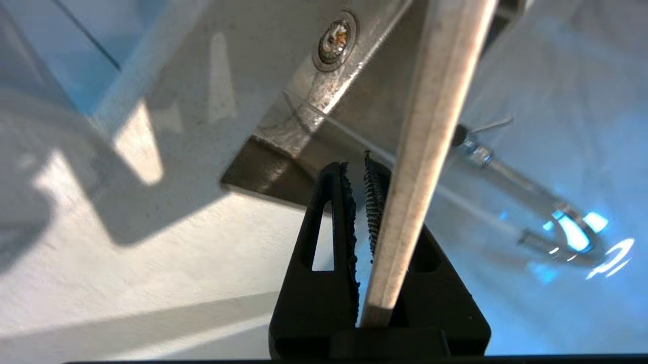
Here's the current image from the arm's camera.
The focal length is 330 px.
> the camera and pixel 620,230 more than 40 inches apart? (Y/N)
N
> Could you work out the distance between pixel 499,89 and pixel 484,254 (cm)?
34.4 centimetres
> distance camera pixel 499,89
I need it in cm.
67.8 centimetres
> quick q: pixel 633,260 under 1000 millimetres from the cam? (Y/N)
Y
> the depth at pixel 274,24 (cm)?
23.5 centimetres
